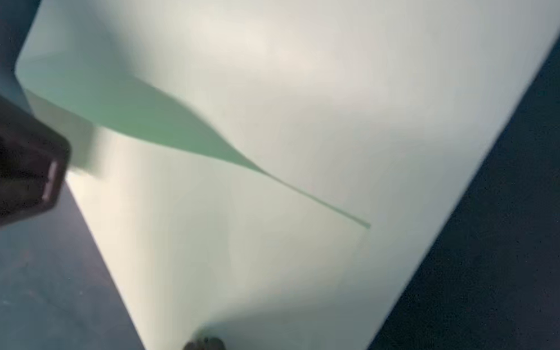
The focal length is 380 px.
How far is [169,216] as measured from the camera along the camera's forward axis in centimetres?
9.1

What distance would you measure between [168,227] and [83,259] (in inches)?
1.23

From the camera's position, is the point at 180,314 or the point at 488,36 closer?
the point at 488,36

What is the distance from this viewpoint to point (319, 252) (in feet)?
0.284

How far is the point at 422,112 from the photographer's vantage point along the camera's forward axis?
0.077 metres

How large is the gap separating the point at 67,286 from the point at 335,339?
0.247 feet

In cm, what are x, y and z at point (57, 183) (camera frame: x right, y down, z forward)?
(-5.1, 0.2, 7.8)

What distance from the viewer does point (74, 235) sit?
0.099 m

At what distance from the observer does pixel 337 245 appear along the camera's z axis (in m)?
0.086

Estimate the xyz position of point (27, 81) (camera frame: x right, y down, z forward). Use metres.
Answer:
(-0.068, -0.024, 0.089)

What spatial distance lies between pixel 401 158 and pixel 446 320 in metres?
0.033

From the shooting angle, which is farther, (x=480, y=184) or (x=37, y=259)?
(x=37, y=259)

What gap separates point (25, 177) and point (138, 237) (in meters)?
0.033

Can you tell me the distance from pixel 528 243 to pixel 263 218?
4.8cm

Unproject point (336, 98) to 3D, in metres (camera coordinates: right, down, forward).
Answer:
(0.010, -0.014, 0.077)

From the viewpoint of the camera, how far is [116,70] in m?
0.083

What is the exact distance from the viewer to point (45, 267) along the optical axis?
0.339ft

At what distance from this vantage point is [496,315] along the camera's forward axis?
0.283 feet

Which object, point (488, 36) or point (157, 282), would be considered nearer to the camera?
point (488, 36)

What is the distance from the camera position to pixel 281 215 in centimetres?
8.5
